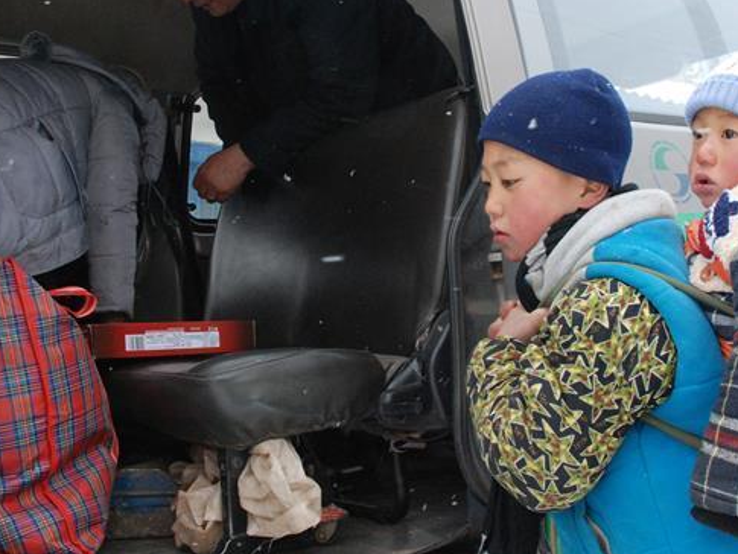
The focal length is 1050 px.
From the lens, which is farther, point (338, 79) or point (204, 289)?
point (204, 289)

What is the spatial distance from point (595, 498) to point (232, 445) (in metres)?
0.86

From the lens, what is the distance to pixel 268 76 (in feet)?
11.5

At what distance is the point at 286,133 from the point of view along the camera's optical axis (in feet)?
10.3

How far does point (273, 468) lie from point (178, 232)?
1639 mm

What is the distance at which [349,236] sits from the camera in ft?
10.8

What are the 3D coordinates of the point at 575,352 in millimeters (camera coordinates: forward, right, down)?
(1603, 317, 115)

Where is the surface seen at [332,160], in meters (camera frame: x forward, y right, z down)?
(3.43, -0.12, -0.38)

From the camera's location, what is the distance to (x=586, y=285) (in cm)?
164

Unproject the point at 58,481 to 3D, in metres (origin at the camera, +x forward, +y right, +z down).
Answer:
(2.21, -0.64, 0.42)

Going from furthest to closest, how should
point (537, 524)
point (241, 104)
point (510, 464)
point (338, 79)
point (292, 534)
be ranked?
point (241, 104)
point (338, 79)
point (292, 534)
point (537, 524)
point (510, 464)

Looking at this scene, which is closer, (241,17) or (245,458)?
(245,458)

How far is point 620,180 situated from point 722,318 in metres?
0.34

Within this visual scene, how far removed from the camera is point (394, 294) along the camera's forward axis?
121 inches

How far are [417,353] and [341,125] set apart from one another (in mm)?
950

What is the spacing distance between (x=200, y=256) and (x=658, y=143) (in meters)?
1.98

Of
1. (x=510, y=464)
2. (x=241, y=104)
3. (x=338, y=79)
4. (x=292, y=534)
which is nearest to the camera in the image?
(x=510, y=464)

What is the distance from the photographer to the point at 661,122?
103 inches

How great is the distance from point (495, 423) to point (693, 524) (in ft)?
1.13

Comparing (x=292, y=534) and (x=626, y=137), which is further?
(x=292, y=534)

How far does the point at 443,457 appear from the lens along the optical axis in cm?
310

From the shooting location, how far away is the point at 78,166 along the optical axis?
266 cm

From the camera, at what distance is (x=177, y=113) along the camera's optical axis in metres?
4.30
